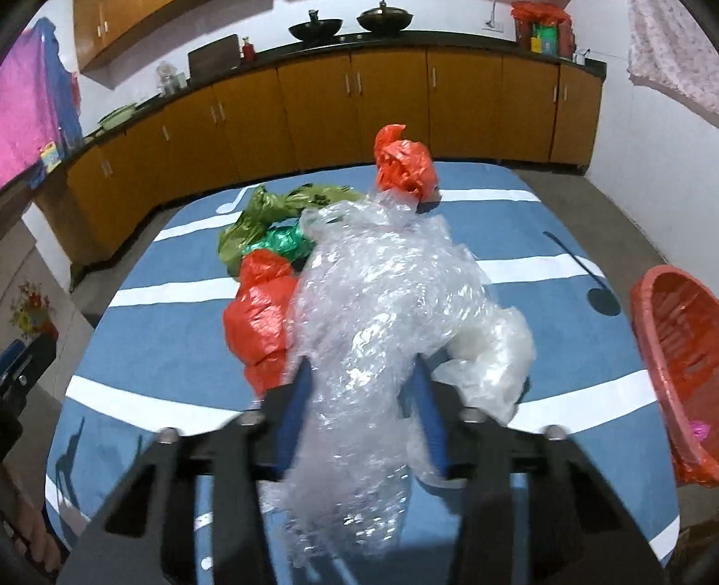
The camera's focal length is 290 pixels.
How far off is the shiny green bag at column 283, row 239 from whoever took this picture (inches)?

9.1

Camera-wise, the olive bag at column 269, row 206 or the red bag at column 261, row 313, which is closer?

red bag

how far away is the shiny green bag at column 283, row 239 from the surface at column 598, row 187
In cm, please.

207.3

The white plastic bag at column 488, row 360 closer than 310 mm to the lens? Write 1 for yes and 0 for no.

1

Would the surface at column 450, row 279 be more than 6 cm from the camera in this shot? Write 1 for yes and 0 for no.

1

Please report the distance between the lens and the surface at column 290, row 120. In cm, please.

131.2

